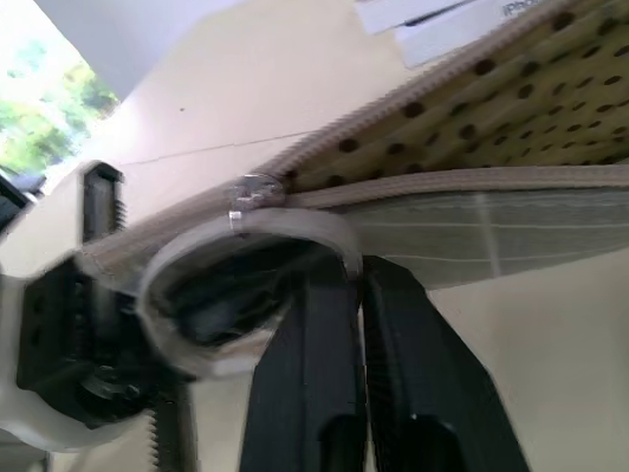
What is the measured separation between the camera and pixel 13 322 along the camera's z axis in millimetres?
142

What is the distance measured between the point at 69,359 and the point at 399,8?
315mm

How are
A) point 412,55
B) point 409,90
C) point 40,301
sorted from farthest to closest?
point 412,55 → point 40,301 → point 409,90

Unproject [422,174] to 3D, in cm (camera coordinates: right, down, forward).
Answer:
(2.0, -1.2, 8.9)

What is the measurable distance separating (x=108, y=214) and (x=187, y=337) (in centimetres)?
7.4

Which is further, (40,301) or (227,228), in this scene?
(40,301)

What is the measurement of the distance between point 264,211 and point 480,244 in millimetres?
48

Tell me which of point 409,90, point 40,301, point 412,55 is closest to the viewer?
point 409,90

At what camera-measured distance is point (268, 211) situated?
8.6 cm

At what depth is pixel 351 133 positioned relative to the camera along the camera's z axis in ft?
0.292

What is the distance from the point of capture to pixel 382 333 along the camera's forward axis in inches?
2.77

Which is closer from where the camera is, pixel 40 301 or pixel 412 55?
pixel 40 301

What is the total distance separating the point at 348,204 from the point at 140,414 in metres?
0.117

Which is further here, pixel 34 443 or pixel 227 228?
pixel 34 443

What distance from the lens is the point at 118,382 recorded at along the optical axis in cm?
14.3

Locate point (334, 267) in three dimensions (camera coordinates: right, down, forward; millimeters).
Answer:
(3, 5, 80)

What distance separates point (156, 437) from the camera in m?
0.153

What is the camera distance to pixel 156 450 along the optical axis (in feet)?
0.498

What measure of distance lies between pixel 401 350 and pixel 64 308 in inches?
4.44

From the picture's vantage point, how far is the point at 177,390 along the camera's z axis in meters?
0.155

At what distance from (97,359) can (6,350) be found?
0.030 metres

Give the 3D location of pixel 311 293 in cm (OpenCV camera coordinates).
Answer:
(-0.1, 0.9, 7.4)

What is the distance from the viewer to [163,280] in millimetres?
103
